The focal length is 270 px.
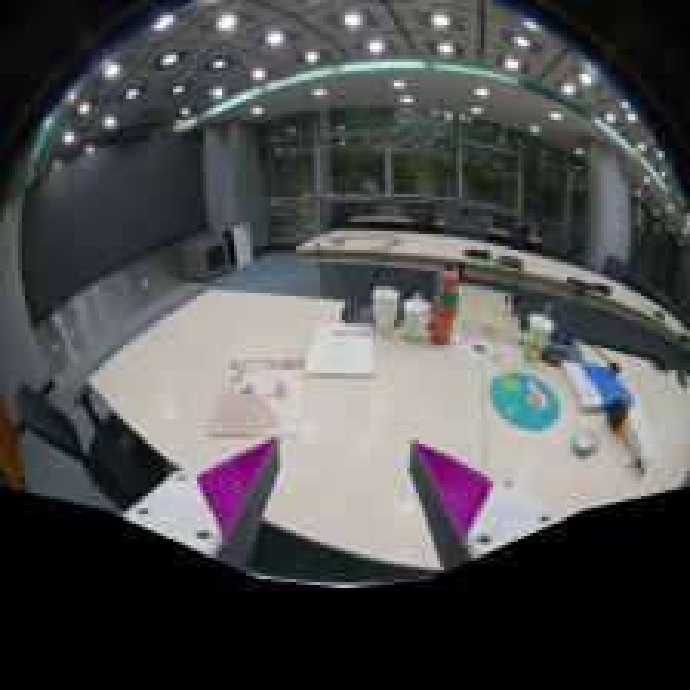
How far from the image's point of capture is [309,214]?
197.73 inches

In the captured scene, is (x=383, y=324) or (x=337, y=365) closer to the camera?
(x=337, y=365)

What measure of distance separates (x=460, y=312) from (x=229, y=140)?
5.153 m

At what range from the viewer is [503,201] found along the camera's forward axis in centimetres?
406.5

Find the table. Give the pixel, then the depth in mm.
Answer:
(371, 432), 538 mm

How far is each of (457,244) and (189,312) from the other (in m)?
2.072

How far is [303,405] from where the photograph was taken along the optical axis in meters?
0.613

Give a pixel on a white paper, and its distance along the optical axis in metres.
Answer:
(340, 352), 0.772 metres

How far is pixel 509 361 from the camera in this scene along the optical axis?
712 millimetres

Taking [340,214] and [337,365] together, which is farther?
[340,214]

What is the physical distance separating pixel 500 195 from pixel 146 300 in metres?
6.642

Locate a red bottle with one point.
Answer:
(445, 306)

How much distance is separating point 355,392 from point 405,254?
57.49 inches

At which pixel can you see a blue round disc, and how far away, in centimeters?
(525, 398), 57.4 centimeters

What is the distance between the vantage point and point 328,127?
4017mm

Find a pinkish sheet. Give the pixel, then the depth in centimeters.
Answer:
(254, 401), 62.0 centimeters

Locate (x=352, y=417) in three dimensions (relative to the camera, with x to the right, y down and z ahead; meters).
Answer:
(0.016, 0.160, 0.577)

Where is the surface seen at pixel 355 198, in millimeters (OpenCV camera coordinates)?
(202, -2843, 4731)

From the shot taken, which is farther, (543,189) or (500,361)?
(543,189)

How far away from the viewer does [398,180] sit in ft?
14.672

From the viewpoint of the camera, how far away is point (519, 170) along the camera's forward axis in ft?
11.565

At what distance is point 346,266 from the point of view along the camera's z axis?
2350 millimetres
